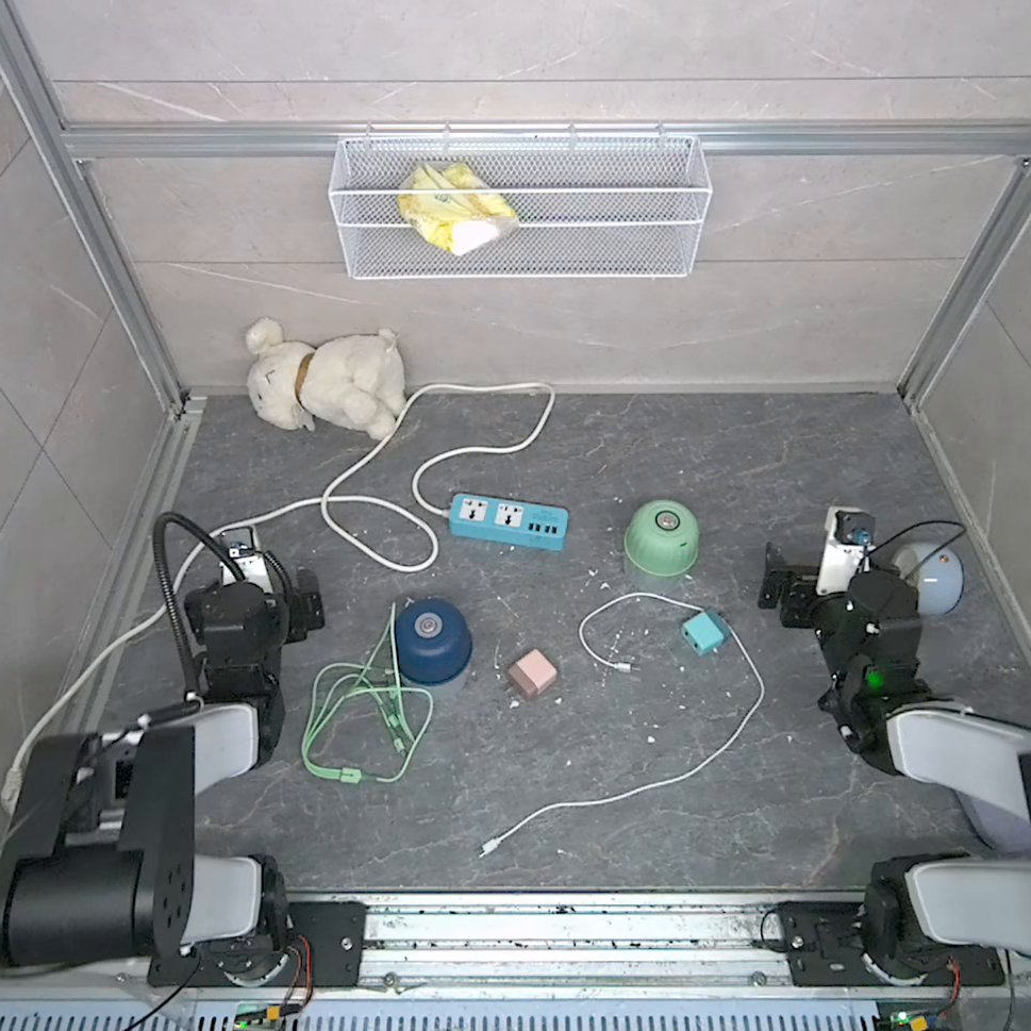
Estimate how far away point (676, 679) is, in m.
0.93
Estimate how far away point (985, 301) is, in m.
1.11
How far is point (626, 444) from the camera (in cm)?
116.7
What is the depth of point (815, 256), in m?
1.09
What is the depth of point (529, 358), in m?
1.22
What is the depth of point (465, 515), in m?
1.05
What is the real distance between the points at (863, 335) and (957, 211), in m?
0.23
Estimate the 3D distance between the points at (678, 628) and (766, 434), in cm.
37.9
